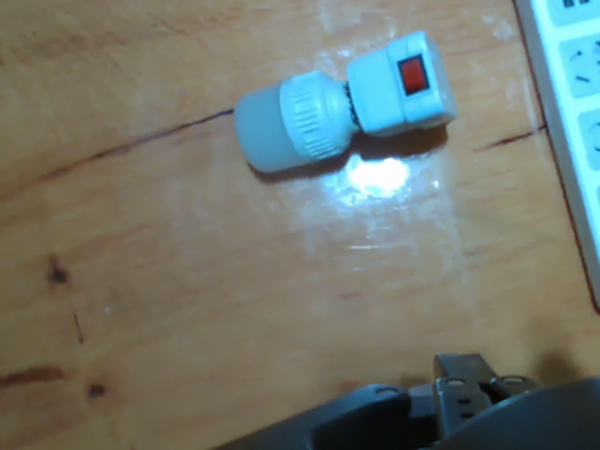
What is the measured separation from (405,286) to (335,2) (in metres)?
0.182

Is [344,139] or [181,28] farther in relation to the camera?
[181,28]

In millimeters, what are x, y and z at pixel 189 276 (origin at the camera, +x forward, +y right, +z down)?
(412, -67, 31)

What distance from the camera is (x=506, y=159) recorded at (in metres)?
0.398

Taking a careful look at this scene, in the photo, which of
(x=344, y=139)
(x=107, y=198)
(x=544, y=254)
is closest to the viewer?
(x=344, y=139)

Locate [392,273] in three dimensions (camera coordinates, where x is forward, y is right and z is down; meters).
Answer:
(0.401, 0.056, 0.030)

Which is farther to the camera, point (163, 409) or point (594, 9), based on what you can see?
point (163, 409)

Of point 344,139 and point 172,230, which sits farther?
point 172,230

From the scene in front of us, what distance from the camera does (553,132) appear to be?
0.383 metres

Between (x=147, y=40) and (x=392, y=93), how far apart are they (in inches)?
6.82

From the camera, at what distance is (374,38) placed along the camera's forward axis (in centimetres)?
40.9

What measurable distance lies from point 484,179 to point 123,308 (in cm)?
23.4

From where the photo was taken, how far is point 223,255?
41.1 centimetres

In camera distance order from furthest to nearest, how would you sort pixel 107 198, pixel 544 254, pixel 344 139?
pixel 107 198 > pixel 544 254 > pixel 344 139

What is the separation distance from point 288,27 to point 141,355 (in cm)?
22.1

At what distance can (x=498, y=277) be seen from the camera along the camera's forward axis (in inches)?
15.55

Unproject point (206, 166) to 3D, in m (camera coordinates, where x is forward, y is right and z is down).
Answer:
(0.415, -0.058, -0.036)

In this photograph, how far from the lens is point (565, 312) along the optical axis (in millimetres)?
390

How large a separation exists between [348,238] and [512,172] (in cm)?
10.8

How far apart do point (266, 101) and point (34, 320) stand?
19.8cm

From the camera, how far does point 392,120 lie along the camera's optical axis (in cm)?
33.8

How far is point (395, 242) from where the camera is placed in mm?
402

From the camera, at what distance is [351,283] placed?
0.403 meters
